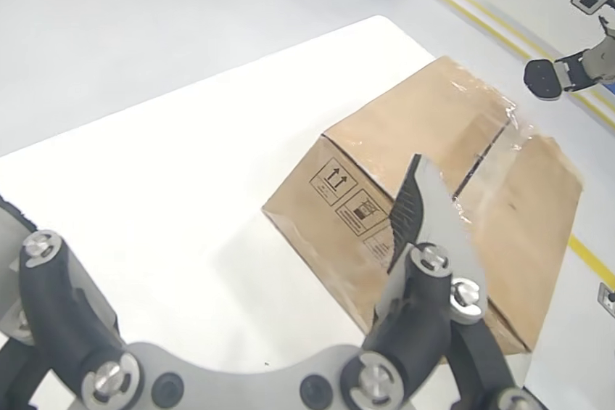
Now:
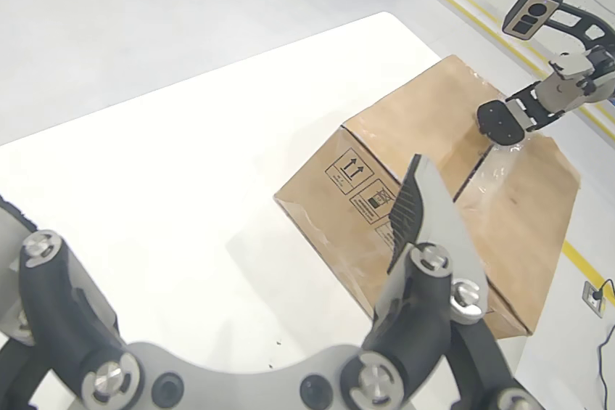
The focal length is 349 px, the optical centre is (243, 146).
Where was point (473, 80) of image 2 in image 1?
[467, 80]
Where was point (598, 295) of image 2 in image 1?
[614, 297]
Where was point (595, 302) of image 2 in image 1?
[610, 304]
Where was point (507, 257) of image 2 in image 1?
[503, 269]
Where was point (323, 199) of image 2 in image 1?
[309, 210]
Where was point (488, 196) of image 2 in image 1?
[484, 202]
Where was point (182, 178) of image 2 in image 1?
[166, 193]
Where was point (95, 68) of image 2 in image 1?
[93, 82]
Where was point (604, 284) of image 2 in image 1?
out of view
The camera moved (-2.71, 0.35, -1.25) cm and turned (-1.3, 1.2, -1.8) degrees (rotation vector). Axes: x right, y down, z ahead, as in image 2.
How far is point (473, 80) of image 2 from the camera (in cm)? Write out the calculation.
Match in image 1: (467, 80)
Lens distortion: too large to triangulate
Estimated depth ≈ 48.0 cm
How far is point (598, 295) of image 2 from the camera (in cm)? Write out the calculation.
Match in image 1: (614, 297)
Lens distortion: too large to triangulate
Estimated depth ≈ 139.9 cm
